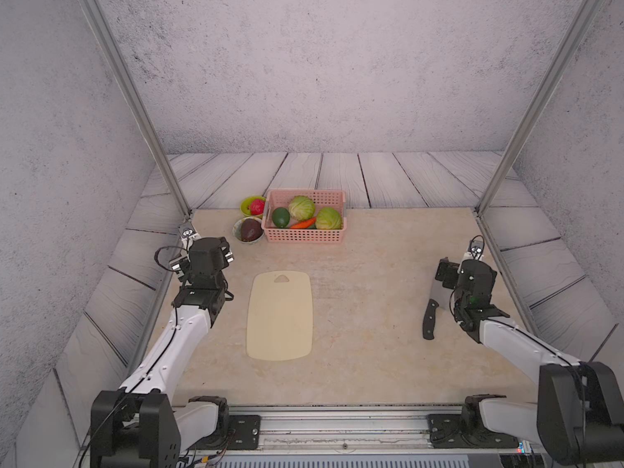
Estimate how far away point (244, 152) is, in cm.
108.0
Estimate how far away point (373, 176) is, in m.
1.15
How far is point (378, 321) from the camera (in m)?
0.94
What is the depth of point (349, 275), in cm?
103.7
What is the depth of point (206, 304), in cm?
57.9
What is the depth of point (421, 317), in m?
0.94
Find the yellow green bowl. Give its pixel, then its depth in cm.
(246, 207), 120.1 cm
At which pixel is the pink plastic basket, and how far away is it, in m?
(300, 216), 1.148 m
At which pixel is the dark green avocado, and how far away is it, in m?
(279, 216), 1.168 m
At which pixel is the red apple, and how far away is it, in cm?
(257, 206), 116.5 cm
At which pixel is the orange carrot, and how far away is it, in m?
(304, 224), 1.174 m
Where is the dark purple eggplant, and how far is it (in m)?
(251, 231), 1.082 m
